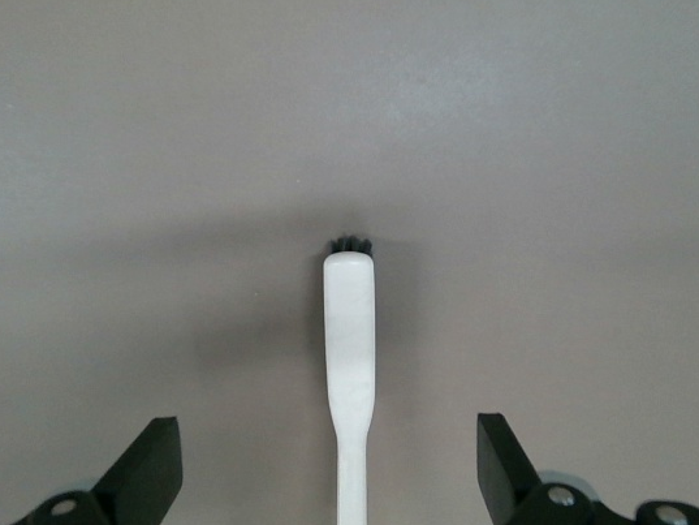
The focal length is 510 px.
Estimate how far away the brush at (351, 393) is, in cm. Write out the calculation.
Physical size ≈ 3.6 cm
Opposite edges: (329, 394), (374, 392)
Size in pixels = sqrt((374 - 329)^2 + (394 - 392)^2) = 45 px
Distance from the camera = focal length * physical size / size in pixels = 510 * 3.6 / 45 = 40.8 cm
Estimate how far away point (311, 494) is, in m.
0.469
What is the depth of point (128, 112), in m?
0.403
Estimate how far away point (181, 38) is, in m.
0.393
